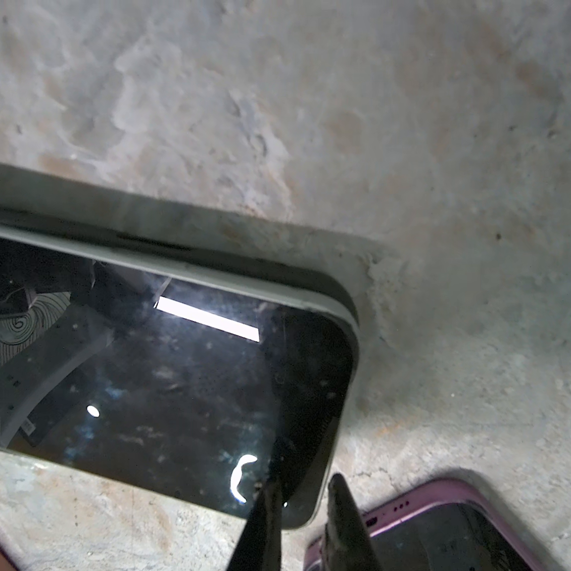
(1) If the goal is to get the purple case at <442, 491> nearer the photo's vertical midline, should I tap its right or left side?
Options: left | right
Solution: right
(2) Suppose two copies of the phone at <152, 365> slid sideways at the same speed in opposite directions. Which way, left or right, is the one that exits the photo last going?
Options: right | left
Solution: right
